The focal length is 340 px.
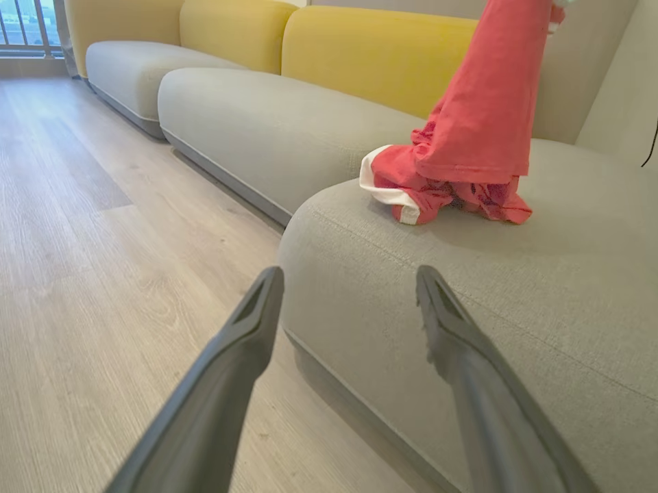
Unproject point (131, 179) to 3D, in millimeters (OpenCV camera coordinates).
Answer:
(-724, -249, 1275)

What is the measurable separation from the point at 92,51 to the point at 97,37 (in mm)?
247

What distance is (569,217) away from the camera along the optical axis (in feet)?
1.528

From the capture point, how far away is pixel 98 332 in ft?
2.238

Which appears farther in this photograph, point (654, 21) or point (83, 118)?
point (83, 118)

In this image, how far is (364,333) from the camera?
43.1 cm

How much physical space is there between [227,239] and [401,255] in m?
0.719

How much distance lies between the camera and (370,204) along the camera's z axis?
18.70 inches

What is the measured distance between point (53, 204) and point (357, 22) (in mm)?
1260

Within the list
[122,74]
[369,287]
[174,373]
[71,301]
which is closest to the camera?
[369,287]

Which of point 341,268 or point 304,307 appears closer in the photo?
point 341,268

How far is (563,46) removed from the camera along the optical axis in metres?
1.021

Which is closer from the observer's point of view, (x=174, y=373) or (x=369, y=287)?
(x=369, y=287)

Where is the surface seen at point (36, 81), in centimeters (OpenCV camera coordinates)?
(-213.7, -121.0, 248.0)

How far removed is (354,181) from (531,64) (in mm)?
296

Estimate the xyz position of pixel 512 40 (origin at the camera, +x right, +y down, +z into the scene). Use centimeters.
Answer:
(18.2, -20.6, 30.8)

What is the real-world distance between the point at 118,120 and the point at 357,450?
2.055 metres

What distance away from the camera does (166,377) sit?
2.020 ft

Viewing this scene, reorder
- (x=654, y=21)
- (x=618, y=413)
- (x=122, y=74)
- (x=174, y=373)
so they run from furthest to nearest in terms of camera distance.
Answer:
1. (x=122, y=74)
2. (x=654, y=21)
3. (x=174, y=373)
4. (x=618, y=413)

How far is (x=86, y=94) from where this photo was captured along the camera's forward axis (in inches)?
90.38

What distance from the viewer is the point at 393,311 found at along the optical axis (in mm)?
391

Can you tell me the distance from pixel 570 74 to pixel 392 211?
1.088 m

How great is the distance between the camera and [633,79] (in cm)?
103.0
